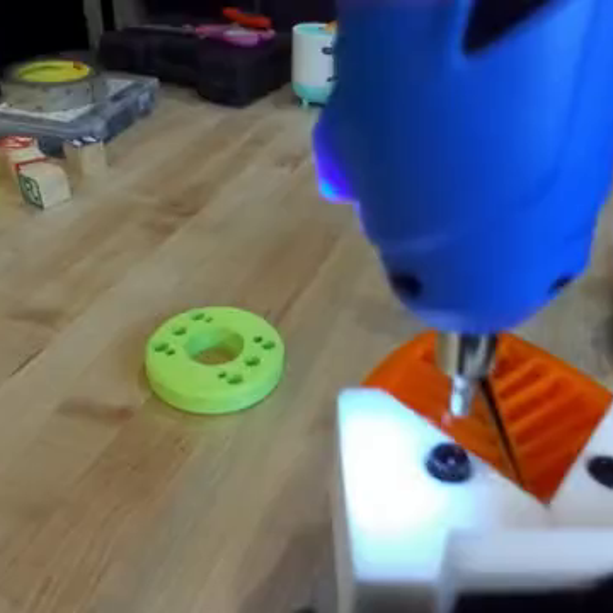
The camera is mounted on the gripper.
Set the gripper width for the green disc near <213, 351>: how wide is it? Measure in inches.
3.4 in
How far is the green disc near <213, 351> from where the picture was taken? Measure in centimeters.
41.9 cm
